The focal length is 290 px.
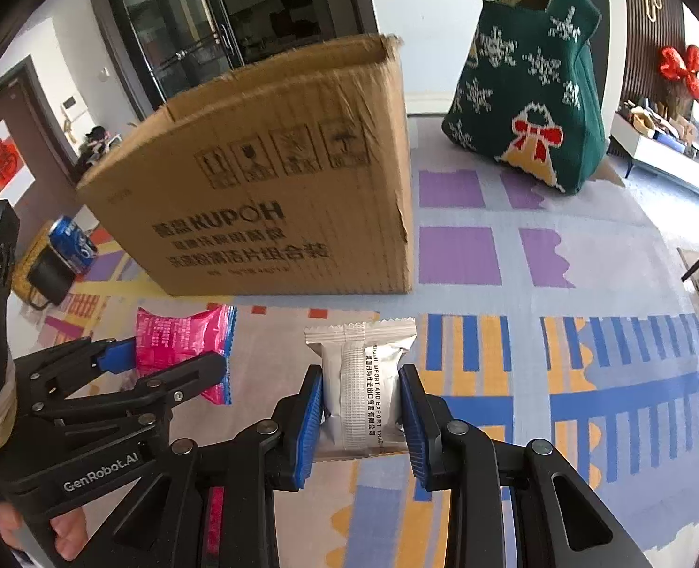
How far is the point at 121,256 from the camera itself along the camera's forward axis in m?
0.341

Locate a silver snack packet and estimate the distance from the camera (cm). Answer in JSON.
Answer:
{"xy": [360, 385], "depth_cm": 9.7}

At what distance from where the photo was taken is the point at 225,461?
6.2cm

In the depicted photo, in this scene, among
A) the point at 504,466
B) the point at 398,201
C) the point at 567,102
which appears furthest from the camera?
the point at 567,102

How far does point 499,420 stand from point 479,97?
0.269 metres

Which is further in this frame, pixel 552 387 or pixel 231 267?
pixel 231 267

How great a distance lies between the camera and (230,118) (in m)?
0.099

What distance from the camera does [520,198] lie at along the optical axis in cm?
23.4

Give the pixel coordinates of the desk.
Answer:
[615,347]

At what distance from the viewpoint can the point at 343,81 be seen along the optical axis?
8.5 cm

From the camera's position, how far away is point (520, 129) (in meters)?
0.202

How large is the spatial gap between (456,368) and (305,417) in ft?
0.373

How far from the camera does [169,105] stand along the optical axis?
0.215 m

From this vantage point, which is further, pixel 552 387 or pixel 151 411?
pixel 552 387

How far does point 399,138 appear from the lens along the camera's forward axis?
0.116 metres

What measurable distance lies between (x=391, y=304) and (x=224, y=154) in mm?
140

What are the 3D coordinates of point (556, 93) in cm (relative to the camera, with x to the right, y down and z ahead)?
(17.3, -16.7, 15.8)

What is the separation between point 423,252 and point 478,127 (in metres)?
0.154

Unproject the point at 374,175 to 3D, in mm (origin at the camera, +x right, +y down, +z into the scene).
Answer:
(10, -47, 118)
